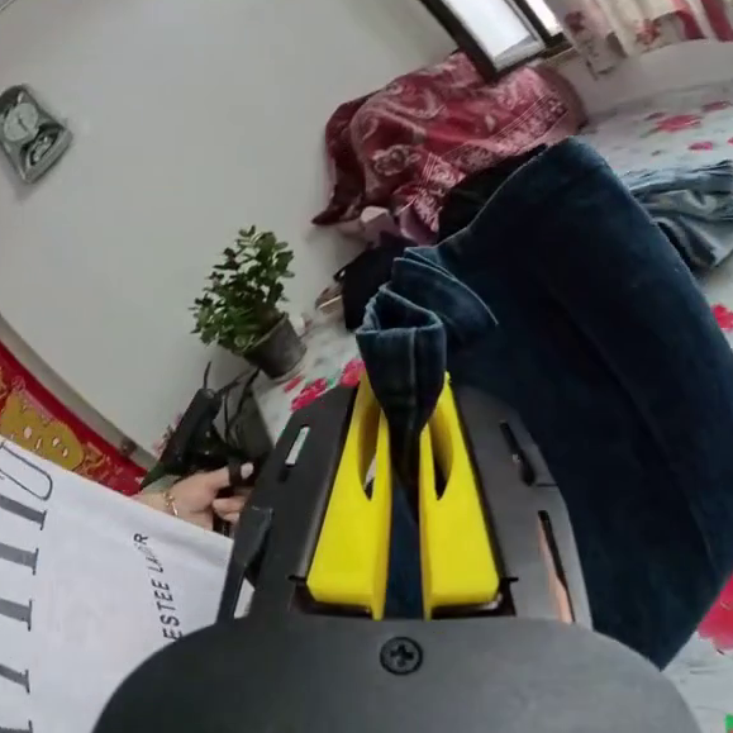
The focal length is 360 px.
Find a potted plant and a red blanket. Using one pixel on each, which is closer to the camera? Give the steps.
Potted plant: at (236, 312), depth ≈ 120.8 cm
Red blanket: at (400, 151), depth ≈ 135.3 cm
Compare the depths: 120.8 < 135.3
Closer: potted plant
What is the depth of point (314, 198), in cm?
165.6
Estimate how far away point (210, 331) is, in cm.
112.8
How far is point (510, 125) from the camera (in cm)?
140.5
